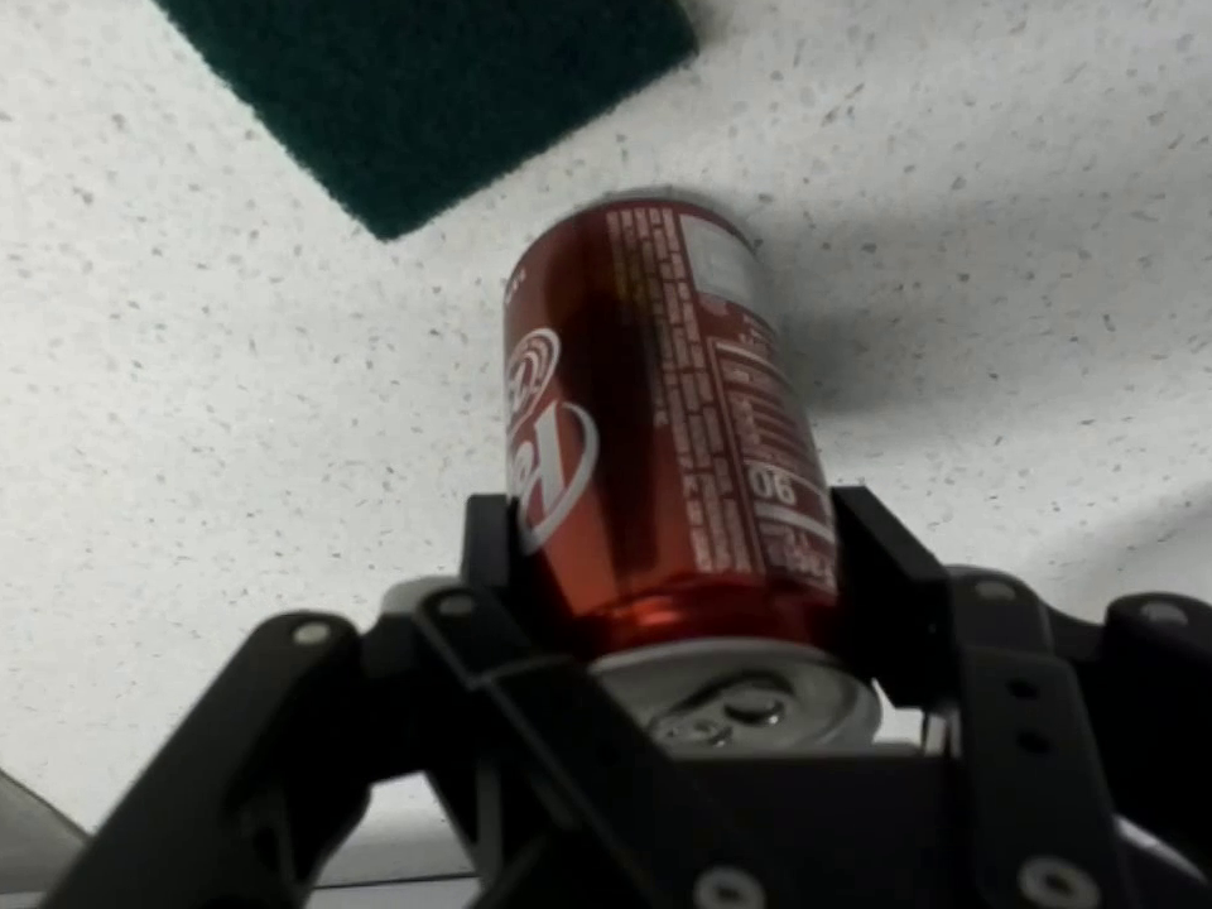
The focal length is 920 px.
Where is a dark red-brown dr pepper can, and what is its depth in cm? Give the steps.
Pixel: (668, 487)
Edge pixels: (516, 522), (815, 451)
Apparent size = sqrt((815 - 516)^2 + (522 - 451)^2) = 307 px
True size ≈ 5.1 cm
Distance = focal length * true size / apparent size = 920 * 5.1 / 307 = 15.3 cm
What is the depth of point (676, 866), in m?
0.071
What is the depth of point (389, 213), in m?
0.176
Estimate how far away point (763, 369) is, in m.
0.161
